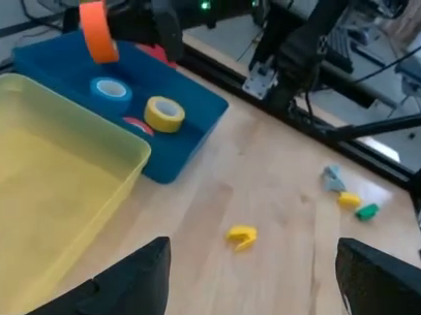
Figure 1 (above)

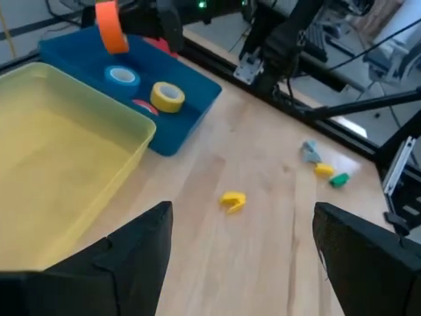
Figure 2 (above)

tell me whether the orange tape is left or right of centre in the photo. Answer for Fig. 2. Left
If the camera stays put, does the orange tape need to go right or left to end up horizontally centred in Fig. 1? Right
